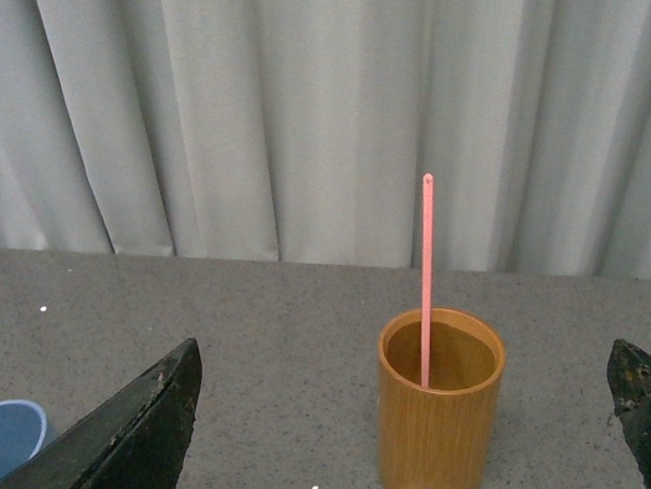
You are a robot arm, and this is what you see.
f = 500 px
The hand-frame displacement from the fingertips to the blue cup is 22.6 centimetres left, 18.6 centimetres down and 12.7 centimetres forward.
